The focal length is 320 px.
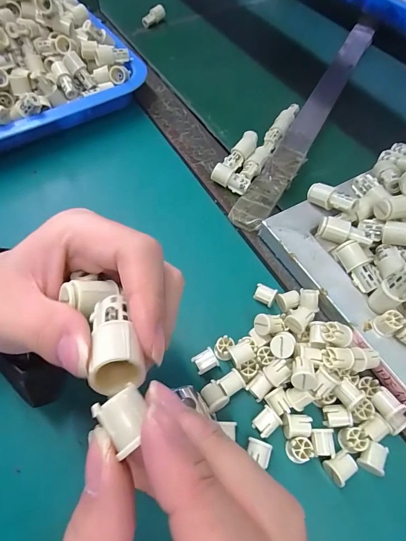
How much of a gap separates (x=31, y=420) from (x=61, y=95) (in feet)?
1.138

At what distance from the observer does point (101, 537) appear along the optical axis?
0.085 metres

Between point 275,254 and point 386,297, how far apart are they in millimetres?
97

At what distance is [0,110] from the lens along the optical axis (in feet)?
1.100

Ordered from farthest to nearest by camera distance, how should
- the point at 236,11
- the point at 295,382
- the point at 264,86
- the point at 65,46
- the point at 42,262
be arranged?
1. the point at 236,11
2. the point at 264,86
3. the point at 65,46
4. the point at 295,382
5. the point at 42,262

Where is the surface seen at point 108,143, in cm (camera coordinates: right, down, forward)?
(-11.8, -15.9, 40.0)

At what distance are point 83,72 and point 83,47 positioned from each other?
4.7 cm

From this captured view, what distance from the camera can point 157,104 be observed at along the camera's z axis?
1.362 feet

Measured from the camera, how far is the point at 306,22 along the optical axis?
2.116 ft

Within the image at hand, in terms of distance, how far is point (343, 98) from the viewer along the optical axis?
442mm

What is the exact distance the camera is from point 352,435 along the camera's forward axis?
215 millimetres

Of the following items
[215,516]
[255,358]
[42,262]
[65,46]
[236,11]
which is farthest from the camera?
[236,11]

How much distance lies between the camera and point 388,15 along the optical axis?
520 mm

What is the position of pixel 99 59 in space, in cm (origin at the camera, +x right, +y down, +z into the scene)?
(-12.5, -25.4, 38.9)

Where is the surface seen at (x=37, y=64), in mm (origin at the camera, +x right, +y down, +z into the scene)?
(-195, -241, 378)

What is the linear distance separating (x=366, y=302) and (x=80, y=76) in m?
0.388

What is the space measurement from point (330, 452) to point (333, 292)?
0.372ft

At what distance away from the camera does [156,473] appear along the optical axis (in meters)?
0.081

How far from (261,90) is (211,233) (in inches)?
11.03

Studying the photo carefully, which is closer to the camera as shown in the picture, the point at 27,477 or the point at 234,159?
the point at 27,477

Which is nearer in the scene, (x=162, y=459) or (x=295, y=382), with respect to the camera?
(x=162, y=459)

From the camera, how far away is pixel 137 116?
1.319 feet

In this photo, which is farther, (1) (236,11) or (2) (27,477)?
(1) (236,11)
